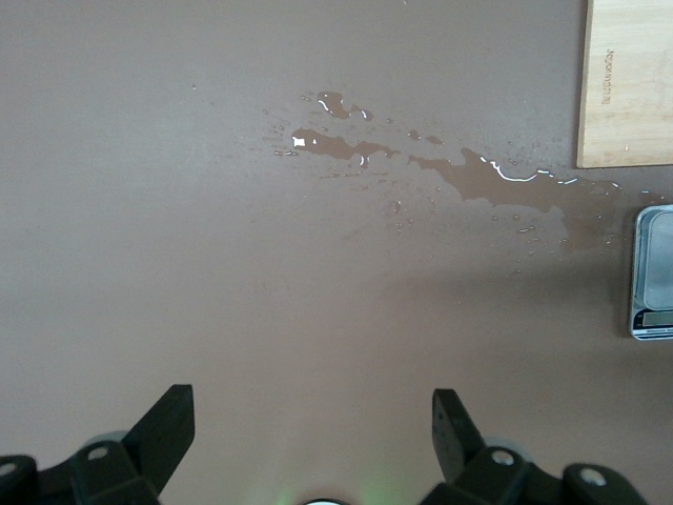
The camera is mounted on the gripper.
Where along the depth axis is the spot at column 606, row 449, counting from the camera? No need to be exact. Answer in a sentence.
Along the camera's viewing axis, the spot at column 606, row 449 is 67 cm out.
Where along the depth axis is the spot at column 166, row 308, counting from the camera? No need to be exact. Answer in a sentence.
Along the camera's viewing axis, the spot at column 166, row 308 is 64 cm out.
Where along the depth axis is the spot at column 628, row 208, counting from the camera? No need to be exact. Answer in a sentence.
Along the camera's viewing axis, the spot at column 628, row 208 is 60 cm out.
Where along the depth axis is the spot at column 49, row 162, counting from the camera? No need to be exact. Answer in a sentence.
Along the camera's viewing axis, the spot at column 49, row 162 is 60 cm out.
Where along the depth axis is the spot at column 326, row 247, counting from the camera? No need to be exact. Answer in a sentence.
Along the camera's viewing axis, the spot at column 326, row 247 is 62 cm out.
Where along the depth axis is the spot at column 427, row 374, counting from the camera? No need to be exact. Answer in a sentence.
Along the camera's viewing axis, the spot at column 427, row 374 is 65 cm out.
